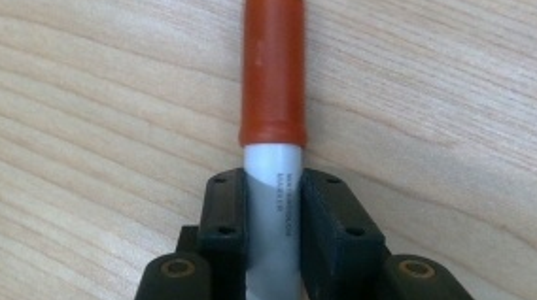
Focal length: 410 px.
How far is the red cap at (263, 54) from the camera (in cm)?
8.7
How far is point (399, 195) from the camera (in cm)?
11.0
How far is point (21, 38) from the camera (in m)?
0.12
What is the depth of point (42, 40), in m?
0.12
